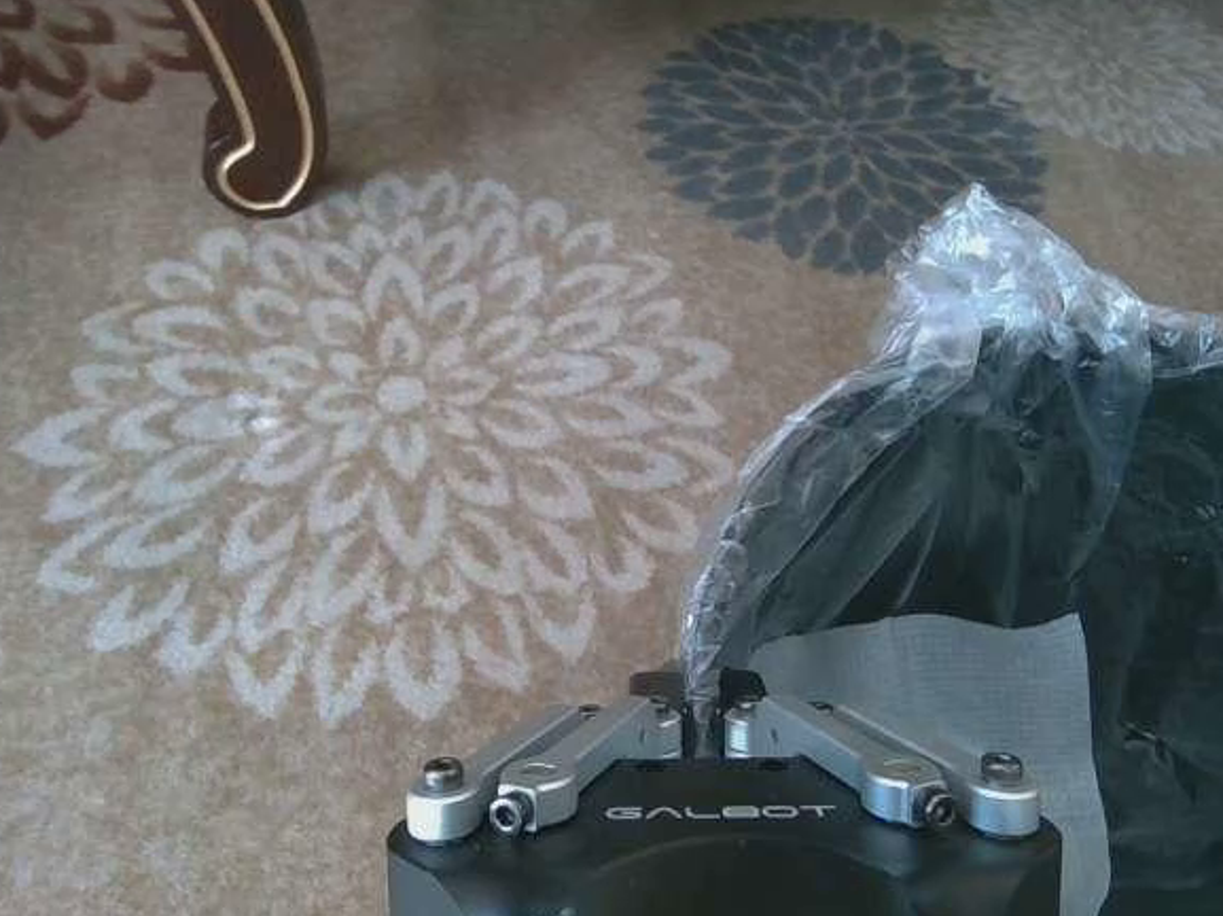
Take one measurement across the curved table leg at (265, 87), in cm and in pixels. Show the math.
Real size ≈ 7.0 cm
Edges: (217, 97), (321, 76)
Size in the image = √((321 − 217)² + (97 − 76)²) = 106 px
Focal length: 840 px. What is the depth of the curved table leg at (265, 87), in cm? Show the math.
Depth = focal length × real size ÷ size in the image = 840 × 7.0 ÷ 106 = 55.5 cm
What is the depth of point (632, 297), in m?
0.63
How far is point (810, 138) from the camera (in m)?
0.75
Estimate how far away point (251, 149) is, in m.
0.59
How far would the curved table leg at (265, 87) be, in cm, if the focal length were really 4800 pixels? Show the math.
Depth = focal length × real size ÷ size in the image = 4800 × 7.0 ÷ 106 = 317.0 cm
